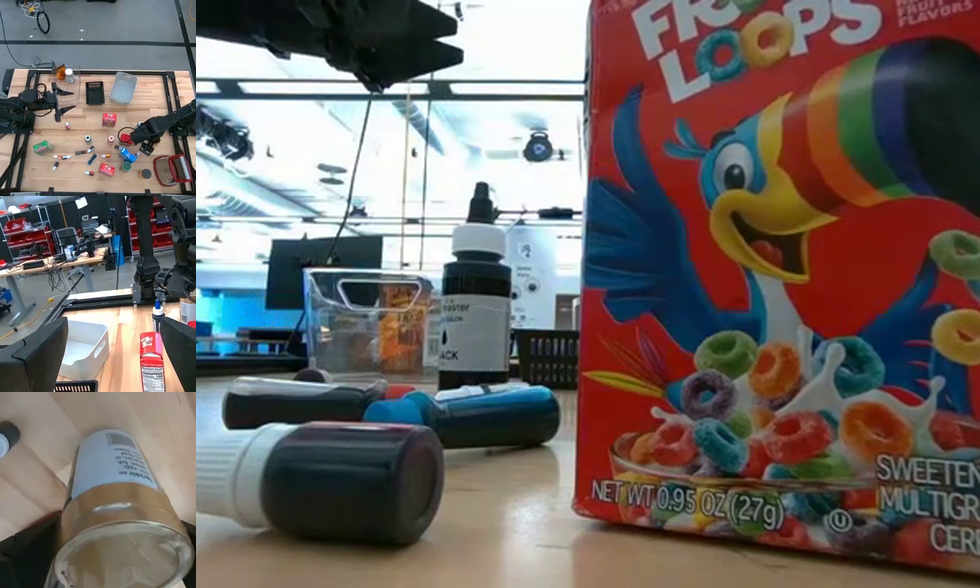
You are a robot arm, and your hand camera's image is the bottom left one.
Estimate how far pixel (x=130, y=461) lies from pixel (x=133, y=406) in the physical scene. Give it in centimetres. 6.6
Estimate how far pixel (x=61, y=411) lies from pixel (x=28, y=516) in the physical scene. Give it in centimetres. 12.7
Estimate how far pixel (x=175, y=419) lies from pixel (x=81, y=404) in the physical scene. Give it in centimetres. 7.8
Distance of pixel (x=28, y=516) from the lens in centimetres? 20.9
